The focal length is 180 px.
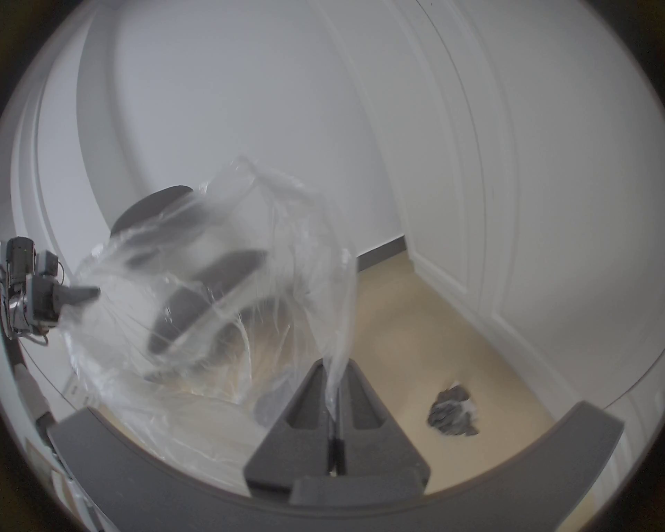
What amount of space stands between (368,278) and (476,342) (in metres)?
0.580

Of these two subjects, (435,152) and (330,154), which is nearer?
(435,152)

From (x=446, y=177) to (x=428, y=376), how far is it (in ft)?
1.701

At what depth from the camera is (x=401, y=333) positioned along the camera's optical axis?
0.585 m

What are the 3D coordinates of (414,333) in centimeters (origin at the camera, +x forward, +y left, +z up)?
(56.0, -28.6, -22.9)

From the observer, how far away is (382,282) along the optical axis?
2.811 ft

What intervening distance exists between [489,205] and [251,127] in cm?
84.7

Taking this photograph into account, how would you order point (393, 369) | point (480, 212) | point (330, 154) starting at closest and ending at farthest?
point (480, 212), point (393, 369), point (330, 154)

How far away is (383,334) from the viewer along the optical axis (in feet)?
2.009

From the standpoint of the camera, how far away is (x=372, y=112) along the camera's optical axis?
440 millimetres

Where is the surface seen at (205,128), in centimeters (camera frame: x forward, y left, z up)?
(54.1, 53.7, 59.1)

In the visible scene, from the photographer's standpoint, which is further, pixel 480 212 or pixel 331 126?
pixel 331 126

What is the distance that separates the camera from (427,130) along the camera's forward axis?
0.966 feet

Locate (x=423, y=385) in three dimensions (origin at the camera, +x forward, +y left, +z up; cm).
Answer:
(40.9, -25.7, -33.1)

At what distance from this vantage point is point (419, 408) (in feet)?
1.187

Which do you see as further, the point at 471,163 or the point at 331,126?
the point at 331,126

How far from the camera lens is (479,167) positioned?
9.14 inches

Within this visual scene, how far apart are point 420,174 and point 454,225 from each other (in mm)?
162

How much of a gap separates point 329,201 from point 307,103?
44.0cm

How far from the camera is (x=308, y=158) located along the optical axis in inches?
27.20

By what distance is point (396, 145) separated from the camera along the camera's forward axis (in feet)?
1.424

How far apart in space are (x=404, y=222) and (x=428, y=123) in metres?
0.387

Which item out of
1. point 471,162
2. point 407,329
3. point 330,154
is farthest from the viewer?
point 330,154
